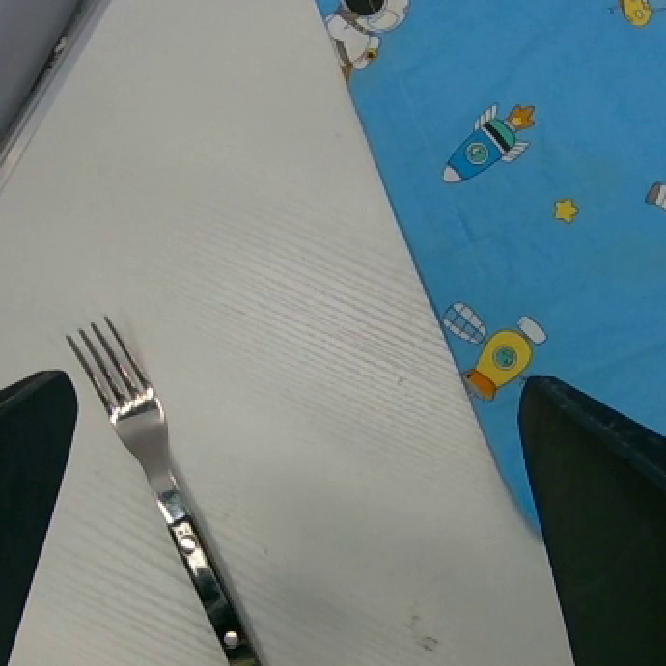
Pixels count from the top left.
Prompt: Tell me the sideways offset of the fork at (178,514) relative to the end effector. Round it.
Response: 6 centimetres left, roughly.

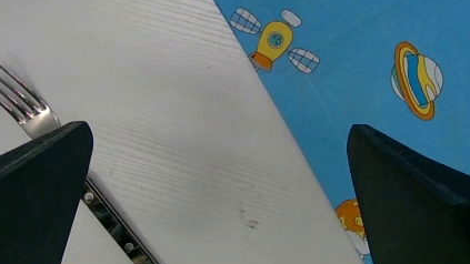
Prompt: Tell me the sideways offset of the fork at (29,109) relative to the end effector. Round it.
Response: 14 centimetres left, roughly.

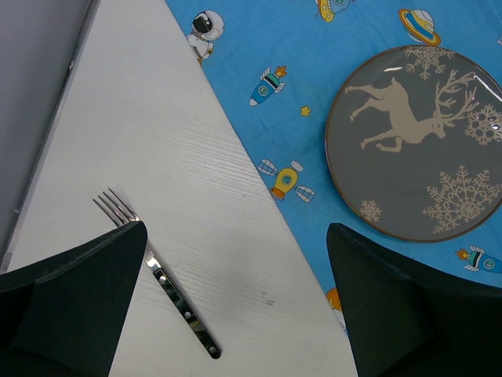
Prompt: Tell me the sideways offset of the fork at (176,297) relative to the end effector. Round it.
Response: 7 centimetres left, roughly.

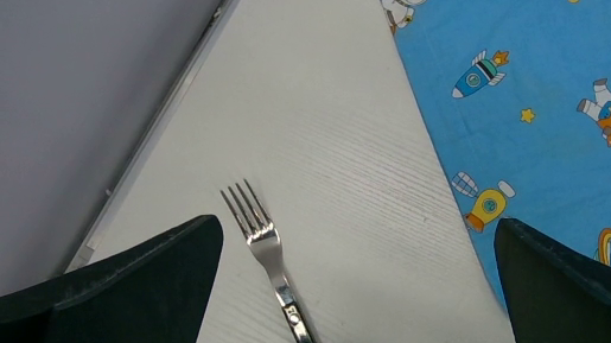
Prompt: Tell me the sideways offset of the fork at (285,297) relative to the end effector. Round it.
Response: 6 centimetres left, roughly.

